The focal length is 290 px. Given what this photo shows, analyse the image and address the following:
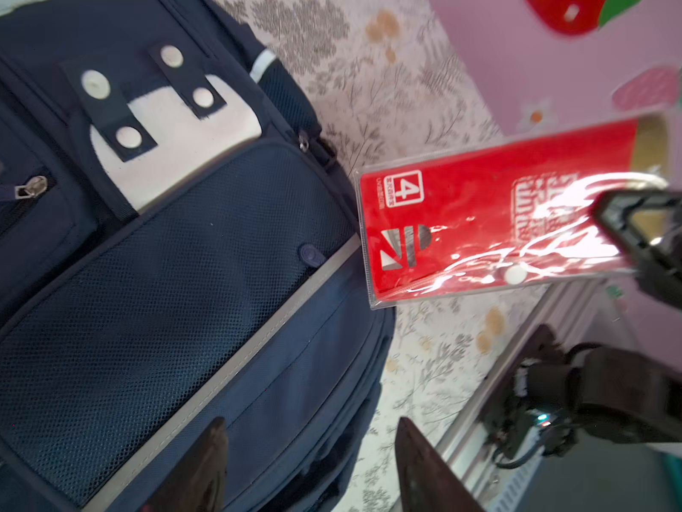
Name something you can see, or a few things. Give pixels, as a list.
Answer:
- mesh pocket (163, 319)

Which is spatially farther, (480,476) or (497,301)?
(497,301)

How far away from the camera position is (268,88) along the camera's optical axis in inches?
10.98

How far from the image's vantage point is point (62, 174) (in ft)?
0.544

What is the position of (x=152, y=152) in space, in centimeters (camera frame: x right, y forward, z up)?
(-12.8, 18.5, 6.6)

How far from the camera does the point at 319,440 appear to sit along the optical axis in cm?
20.7

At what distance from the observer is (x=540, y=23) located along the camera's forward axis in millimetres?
495

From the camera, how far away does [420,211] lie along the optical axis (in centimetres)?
18.6

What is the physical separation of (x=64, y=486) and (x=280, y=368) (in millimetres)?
126

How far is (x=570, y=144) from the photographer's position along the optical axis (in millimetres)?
175

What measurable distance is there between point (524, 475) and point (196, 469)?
49.7cm

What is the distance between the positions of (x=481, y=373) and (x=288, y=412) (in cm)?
32.7

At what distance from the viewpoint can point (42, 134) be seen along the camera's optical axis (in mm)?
173

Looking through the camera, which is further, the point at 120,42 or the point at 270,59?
the point at 270,59

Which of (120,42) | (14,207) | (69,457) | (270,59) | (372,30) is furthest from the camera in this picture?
(372,30)

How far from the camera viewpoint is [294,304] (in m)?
0.191

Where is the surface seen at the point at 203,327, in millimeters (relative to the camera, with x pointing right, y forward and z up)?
(-90, 176, -43)

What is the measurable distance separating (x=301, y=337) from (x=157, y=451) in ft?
0.338
